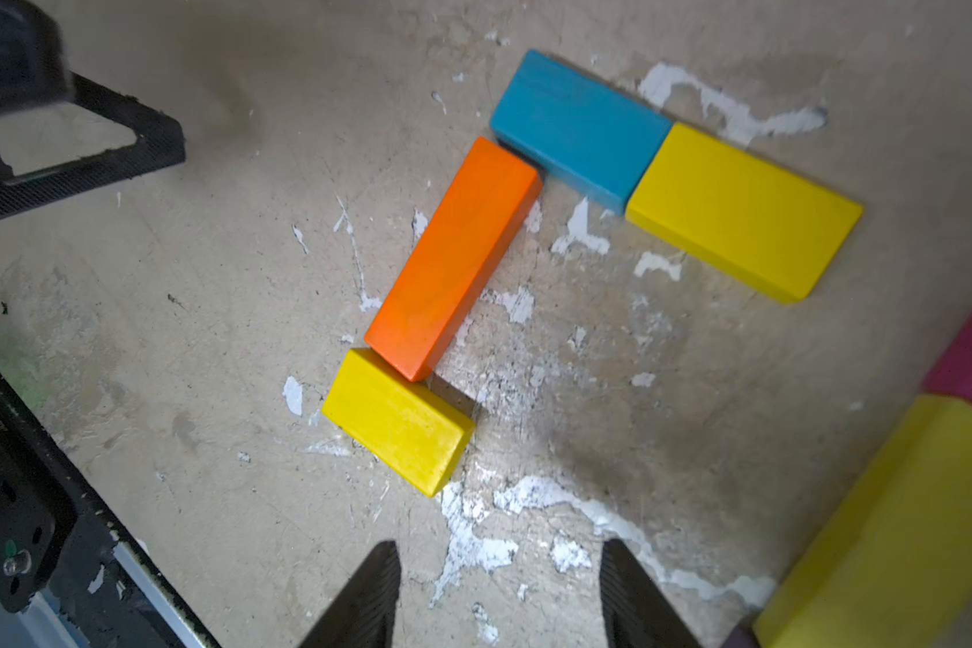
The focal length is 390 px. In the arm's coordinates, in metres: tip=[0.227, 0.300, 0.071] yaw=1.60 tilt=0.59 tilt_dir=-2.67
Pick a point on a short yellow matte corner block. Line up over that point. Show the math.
Short yellow matte corner block: pixel (415, 432)
Going straight down, the gripper lands at: (540, 488)
Gap right in the picture ≈ -0.047 m
Gap up in the picture ≈ 0.020 m
Picture right, in the arm's axes = (cos(yaw), sin(yaw)) = (cos(1.60), sin(1.60)) = (-0.029, 1.000)
Picture up, in the arm's axes = (-sin(yaw), cos(yaw)) = (-1.000, -0.029)
Move = gap right * picture right + gap up * picture up = -0.047 * (-0.029, 1.000) + 0.020 * (-1.000, -0.029) = (-0.019, -0.048) m
New position = tip + move = (0.227, 0.300) + (-0.019, -0.048) = (0.208, 0.252) m
Distance to move = sqrt((-0.019)^2 + (-0.048)^2) = 0.052 m
Lined up already (within 0.02 m)? 0.052 >= 0.02, so no
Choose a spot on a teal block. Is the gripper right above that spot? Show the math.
Teal block: pixel (561, 119)
Going straight down, the gripper lands at: (540, 488)
Gap right in the picture ≈ 0.011 m
Gap up in the picture ≈ 0.128 m
Picture right, in the arm's axes = (cos(yaw), sin(yaw)) = (cos(1.60), sin(1.60)) = (-0.029, 1.000)
Picture up, in the arm's axes = (-sin(yaw), cos(yaw)) = (-1.000, -0.029)
Move = gap right * picture right + gap up * picture up = 0.011 * (-0.029, 1.000) + 0.128 * (-1.000, -0.029) = (-0.128, 0.007) m
New position = tip + move = (0.227, 0.300) + (-0.128, 0.007) = (0.099, 0.307) m
Distance to move = sqrt((-0.128)^2 + 0.007^2) = 0.128 m
Lined up (within 0.02 m)? 0.128 >= 0.02, so no
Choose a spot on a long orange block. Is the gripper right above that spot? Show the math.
Long orange block: pixel (496, 184)
Going straight down, the gripper lands at: (540, 488)
Gap right in the picture ≈ -0.015 m
Gap up in the picture ≈ 0.108 m
Picture right, in the arm's axes = (cos(yaw), sin(yaw)) = (cos(1.60), sin(1.60)) = (-0.029, 1.000)
Picture up, in the arm's axes = (-sin(yaw), cos(yaw)) = (-1.000, -0.029)
Move = gap right * picture right + gap up * picture up = -0.015 * (-0.029, 1.000) + 0.108 * (-1.000, -0.029) = (-0.108, -0.018) m
New position = tip + move = (0.227, 0.300) + (-0.108, -0.018) = (0.119, 0.282) m
Distance to move = sqrt((-0.108)^2 + (-0.018)^2) = 0.109 m
Lined up (within 0.02 m)? 0.109 >= 0.02, so no
